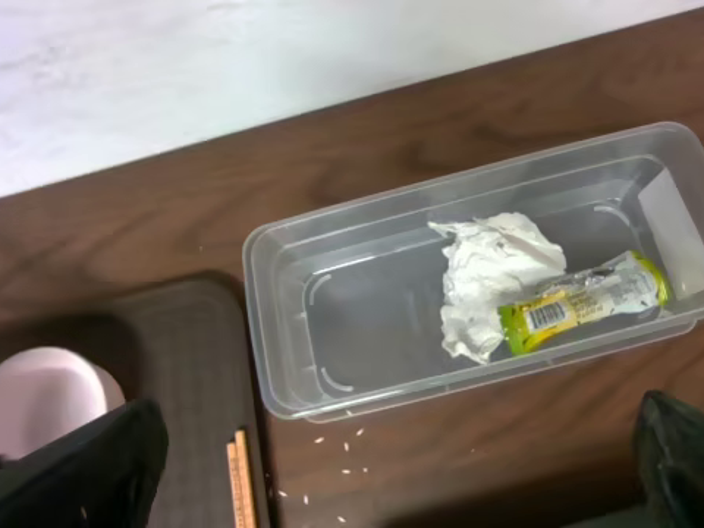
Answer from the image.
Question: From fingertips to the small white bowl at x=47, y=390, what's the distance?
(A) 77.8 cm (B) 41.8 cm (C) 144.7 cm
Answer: (B) 41.8 cm

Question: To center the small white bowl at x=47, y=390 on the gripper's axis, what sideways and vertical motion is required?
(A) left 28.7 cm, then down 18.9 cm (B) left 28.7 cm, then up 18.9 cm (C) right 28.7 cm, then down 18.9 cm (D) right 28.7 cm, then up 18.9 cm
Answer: (A) left 28.7 cm, then down 18.9 cm

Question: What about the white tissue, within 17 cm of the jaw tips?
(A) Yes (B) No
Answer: (B) No

